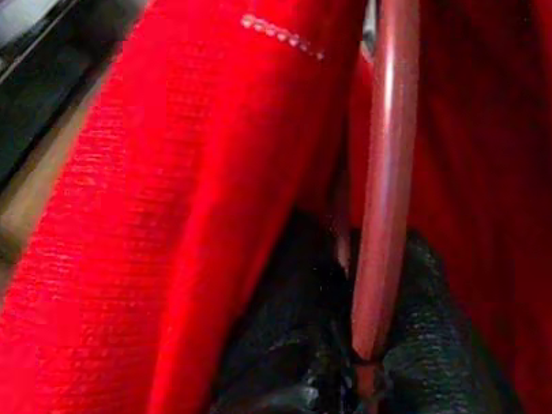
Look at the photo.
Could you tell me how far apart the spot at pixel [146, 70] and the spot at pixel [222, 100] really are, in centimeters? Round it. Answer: Roughly 1 centimeter
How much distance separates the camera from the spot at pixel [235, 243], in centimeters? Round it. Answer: Roughly 7 centimeters
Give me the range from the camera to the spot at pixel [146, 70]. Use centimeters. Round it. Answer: Roughly 7 centimeters
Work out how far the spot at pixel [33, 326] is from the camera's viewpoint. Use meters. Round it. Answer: Roughly 0.07 meters
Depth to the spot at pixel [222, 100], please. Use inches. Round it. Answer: Roughly 3 inches
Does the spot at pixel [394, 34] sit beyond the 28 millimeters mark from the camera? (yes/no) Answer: Yes
